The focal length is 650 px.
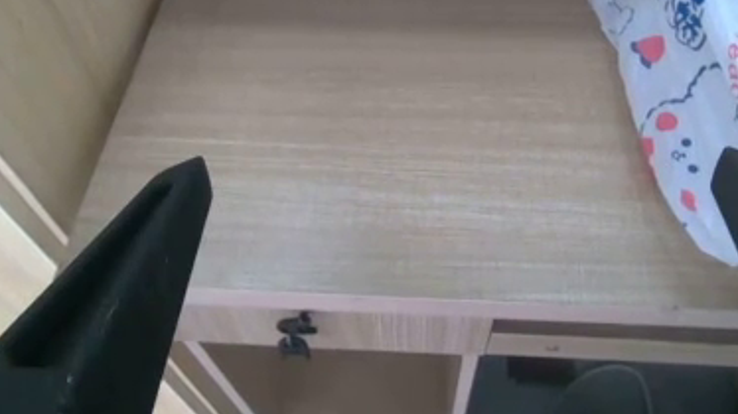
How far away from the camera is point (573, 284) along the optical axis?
39.2 cm

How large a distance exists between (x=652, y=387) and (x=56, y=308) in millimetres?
1040

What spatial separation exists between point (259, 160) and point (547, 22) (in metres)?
0.263

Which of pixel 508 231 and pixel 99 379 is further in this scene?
pixel 508 231

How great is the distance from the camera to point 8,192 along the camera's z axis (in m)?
0.413

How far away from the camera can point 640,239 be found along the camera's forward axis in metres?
0.408

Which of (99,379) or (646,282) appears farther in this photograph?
(646,282)

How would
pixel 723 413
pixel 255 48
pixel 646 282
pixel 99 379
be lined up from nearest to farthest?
1. pixel 99 379
2. pixel 646 282
3. pixel 255 48
4. pixel 723 413

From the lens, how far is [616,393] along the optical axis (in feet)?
3.198

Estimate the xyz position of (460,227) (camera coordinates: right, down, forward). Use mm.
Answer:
(60, 13, 417)

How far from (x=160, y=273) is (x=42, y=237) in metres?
0.392

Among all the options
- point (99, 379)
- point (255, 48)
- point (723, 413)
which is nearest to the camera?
point (99, 379)

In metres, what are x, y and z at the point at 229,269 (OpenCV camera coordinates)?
(-0.086, 0.039, 0.405)

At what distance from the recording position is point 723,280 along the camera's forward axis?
39.1 cm

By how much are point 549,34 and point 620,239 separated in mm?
194

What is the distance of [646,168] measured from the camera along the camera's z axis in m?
0.439

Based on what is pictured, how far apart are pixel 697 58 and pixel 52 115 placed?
0.424 metres

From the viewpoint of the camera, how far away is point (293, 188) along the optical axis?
439 mm

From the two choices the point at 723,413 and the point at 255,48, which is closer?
the point at 255,48

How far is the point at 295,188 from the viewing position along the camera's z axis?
1.440 feet

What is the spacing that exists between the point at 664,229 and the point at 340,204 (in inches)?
8.37

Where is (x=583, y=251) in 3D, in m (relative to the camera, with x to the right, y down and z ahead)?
(0.136, 0.028, 0.405)

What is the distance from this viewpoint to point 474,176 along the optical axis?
1.442 ft
